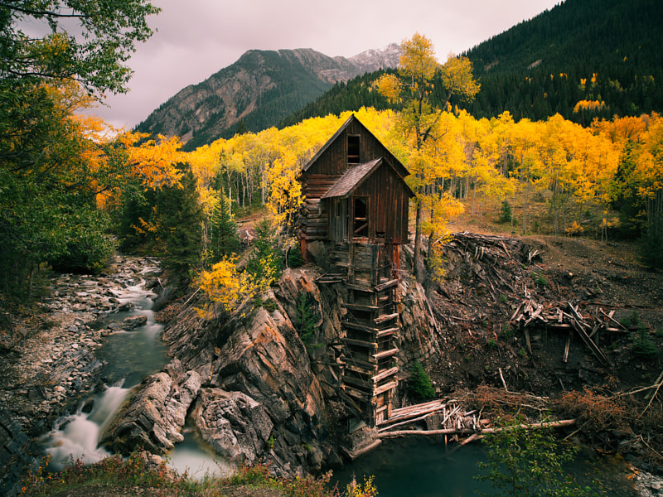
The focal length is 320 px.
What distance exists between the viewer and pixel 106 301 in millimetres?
26658

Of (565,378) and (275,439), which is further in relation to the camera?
(565,378)

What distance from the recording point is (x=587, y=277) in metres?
24.7

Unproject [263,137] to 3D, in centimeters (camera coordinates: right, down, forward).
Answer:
(-1120, -1815, 5231)

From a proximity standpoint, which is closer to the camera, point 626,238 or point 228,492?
point 228,492

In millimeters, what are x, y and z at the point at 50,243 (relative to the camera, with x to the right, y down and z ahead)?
(-8856, -147, 10078)

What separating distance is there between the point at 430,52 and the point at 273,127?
4263 centimetres

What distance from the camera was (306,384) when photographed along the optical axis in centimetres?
1549

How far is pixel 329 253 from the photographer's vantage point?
19.3m

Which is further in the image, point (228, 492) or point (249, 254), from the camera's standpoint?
point (249, 254)

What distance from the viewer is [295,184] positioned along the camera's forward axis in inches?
765

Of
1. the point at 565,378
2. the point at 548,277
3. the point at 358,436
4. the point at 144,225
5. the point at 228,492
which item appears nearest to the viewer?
the point at 228,492

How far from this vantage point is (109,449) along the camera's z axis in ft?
37.7

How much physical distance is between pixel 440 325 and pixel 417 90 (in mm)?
16485

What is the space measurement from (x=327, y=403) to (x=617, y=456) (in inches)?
563

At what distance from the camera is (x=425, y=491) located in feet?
45.2

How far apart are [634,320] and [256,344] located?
76.3 feet

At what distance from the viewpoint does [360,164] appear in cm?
1937

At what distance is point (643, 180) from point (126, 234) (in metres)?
57.4

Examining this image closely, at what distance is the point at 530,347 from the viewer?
70.9ft

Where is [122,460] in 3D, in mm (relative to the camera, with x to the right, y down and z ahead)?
(-6929, 7008, 10573)

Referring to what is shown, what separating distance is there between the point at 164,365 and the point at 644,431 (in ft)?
82.4

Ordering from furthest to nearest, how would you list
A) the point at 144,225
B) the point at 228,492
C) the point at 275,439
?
the point at 144,225
the point at 275,439
the point at 228,492
